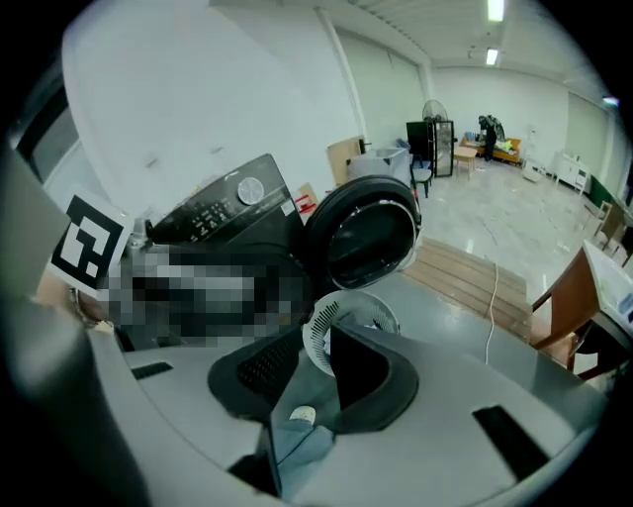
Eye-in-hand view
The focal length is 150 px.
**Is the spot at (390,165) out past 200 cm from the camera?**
No.

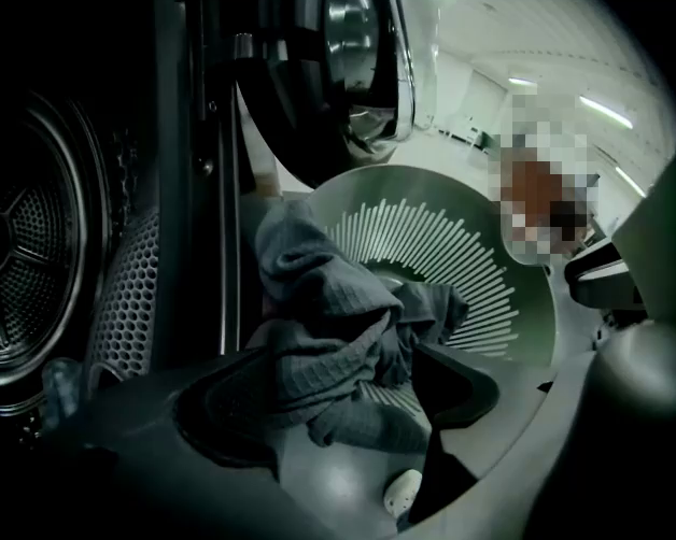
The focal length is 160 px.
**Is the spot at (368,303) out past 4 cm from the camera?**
Yes.

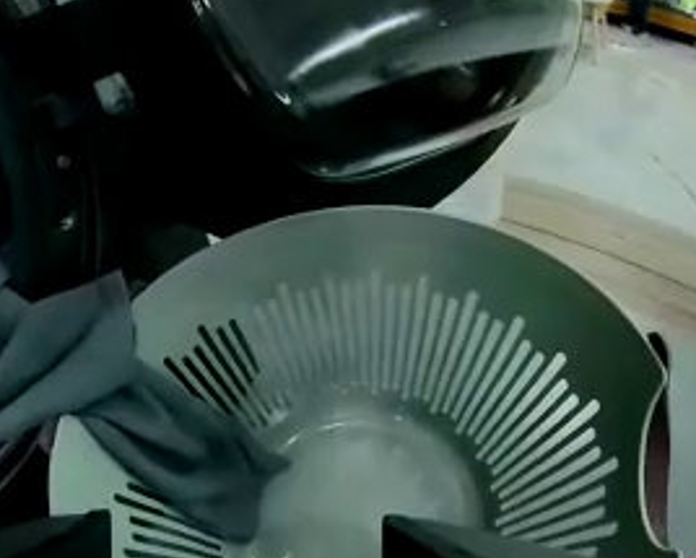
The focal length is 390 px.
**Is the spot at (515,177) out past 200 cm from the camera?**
No.

